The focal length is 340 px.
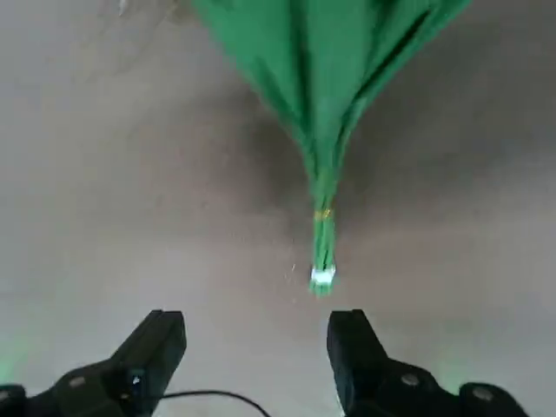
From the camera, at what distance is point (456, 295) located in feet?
0.97

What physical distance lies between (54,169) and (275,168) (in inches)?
6.37

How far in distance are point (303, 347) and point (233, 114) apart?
28.9 centimetres

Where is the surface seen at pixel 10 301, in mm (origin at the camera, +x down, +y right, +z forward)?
(103, -309, 382)

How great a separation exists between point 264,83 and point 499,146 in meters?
0.14

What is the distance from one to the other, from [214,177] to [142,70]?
78 mm

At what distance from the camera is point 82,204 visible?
263mm

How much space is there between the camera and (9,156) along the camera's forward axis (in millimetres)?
237

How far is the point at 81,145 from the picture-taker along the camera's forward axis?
22.4 centimetres

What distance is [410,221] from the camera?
241 mm

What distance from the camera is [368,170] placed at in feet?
0.71

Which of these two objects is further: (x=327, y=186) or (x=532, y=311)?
(x=532, y=311)

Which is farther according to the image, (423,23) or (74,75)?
(74,75)

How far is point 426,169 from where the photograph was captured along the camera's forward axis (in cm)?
21.1

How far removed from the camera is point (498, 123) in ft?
0.61

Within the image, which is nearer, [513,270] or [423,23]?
[423,23]

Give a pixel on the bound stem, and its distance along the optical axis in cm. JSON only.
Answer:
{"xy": [322, 253], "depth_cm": 25.3}

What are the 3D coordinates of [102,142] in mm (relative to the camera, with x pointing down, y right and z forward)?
(-46, -118, 221)
